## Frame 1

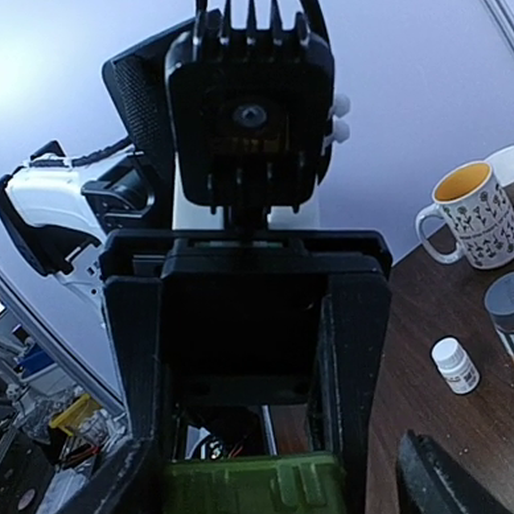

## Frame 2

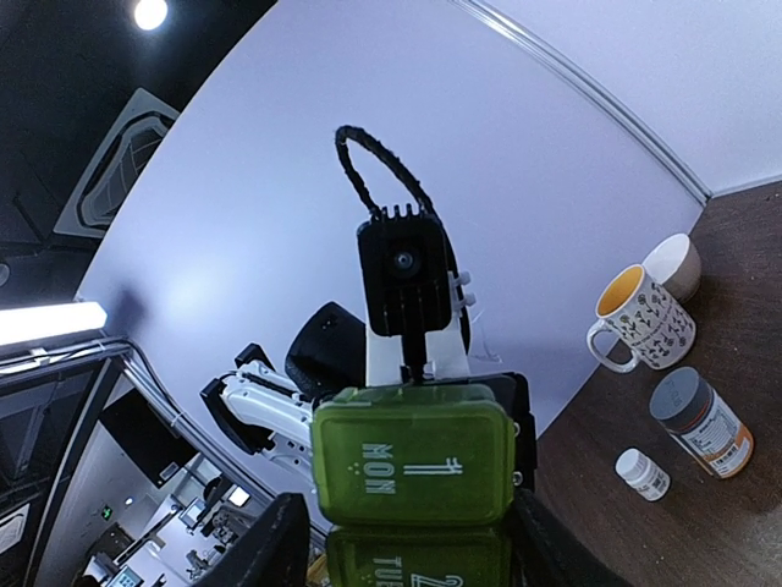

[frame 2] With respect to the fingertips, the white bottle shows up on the right side of the frame.
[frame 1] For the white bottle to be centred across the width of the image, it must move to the left.
